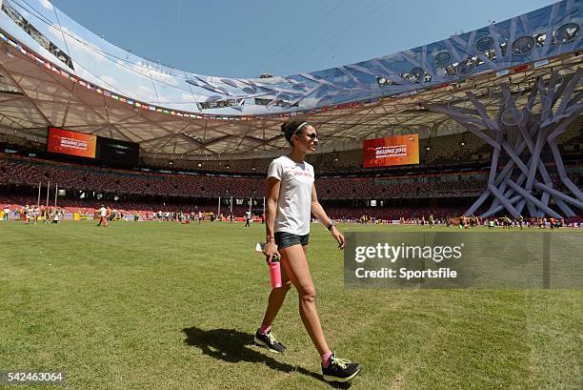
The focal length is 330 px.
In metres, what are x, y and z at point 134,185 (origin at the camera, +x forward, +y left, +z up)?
(62.66, 29.71, 1.81)

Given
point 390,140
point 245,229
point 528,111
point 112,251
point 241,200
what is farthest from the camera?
point 241,200

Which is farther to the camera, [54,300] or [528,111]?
[528,111]

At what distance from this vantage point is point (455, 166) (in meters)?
59.4

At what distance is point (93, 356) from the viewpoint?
2.93m

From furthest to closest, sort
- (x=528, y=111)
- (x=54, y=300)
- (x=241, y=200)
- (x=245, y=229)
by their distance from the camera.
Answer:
(x=241, y=200) > (x=528, y=111) > (x=245, y=229) > (x=54, y=300)

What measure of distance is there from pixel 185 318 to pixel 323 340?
6.83ft

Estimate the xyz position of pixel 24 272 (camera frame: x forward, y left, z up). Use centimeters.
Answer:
(651, 527, -152)

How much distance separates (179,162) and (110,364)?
75.4m

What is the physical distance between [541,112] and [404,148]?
17.5 meters

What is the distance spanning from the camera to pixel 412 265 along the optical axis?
5.40m

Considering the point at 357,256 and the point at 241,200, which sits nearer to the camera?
the point at 357,256

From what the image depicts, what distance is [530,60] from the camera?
33.6 m

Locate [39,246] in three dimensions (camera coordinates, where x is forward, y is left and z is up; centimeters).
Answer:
(1097, 836, -171)

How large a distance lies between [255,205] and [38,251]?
6126 cm

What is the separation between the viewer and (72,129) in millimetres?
53062

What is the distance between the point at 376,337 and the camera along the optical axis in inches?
141

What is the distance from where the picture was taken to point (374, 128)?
5756cm

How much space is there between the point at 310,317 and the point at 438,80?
42.8 metres

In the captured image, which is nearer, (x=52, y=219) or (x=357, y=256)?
(x=357, y=256)

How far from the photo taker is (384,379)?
104 inches

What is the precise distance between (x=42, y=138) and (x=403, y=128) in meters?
62.1

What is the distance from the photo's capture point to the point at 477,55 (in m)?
37.0
